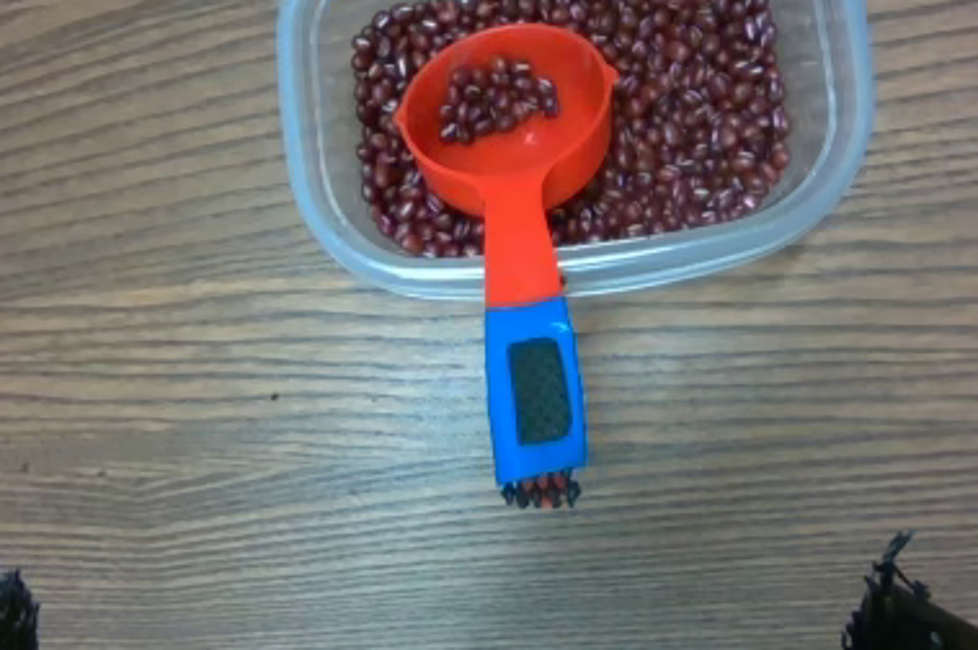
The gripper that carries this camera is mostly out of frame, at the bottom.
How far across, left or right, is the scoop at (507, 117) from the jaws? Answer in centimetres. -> 1.8 centimetres to the right, roughly.
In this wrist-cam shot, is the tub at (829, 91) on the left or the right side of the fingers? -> For the tub at (829, 91), it's right.
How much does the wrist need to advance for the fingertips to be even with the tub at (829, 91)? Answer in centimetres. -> Still 15.7 centimetres.
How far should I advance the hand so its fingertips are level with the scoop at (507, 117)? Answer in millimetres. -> Approx. 207 millimetres.
